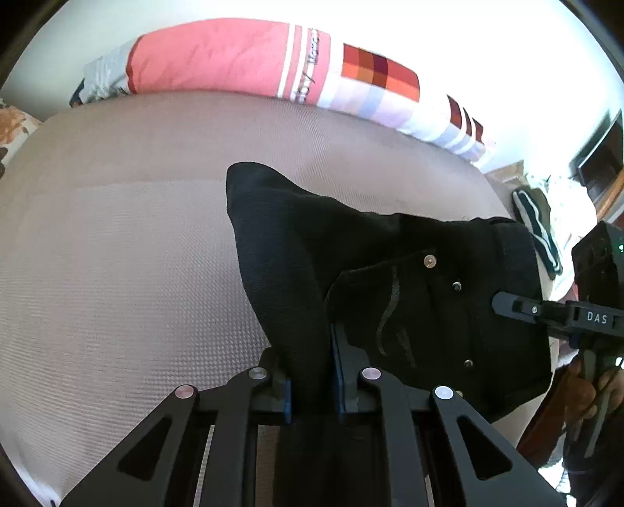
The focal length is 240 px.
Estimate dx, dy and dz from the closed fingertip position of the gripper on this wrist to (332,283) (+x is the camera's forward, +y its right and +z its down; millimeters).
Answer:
(2, 12, -23)

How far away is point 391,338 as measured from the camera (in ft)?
0.457

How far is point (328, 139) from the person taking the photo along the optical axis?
34.1cm

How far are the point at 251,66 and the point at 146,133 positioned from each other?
210 millimetres

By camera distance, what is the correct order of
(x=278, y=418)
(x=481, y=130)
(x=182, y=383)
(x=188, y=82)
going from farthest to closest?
(x=481, y=130) → (x=188, y=82) → (x=182, y=383) → (x=278, y=418)

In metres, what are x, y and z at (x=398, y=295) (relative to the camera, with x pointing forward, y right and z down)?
(0.144, 0.055, 0.021)

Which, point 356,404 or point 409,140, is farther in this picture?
point 409,140

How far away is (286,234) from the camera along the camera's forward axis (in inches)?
4.21

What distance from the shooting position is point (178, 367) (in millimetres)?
138

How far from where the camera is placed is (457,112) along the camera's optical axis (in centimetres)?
41.9

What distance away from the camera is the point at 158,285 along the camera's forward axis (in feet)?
0.529

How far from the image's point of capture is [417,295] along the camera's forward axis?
0.145 metres

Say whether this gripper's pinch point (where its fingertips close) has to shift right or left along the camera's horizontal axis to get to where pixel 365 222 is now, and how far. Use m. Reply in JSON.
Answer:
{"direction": "right", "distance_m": 0.032}

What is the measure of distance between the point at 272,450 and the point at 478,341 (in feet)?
0.530

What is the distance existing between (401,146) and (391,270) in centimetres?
39.5

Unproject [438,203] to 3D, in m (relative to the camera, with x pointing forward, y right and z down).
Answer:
(0.356, 0.213, -0.099)

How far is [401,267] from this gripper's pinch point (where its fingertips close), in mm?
67

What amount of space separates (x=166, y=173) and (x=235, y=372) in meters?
0.213

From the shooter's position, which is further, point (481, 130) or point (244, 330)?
point (481, 130)

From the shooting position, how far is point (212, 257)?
188 millimetres

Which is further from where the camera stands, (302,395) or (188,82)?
(188,82)

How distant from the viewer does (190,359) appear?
0.473 feet

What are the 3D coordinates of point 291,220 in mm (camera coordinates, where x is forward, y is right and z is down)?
(114, -9, -20)

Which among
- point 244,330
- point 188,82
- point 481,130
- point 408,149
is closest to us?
point 244,330

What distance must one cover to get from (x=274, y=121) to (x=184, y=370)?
0.349 meters

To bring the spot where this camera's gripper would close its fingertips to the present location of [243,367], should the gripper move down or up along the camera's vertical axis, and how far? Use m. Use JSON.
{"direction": "down", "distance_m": 0.039}

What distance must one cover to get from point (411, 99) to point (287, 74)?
249 mm
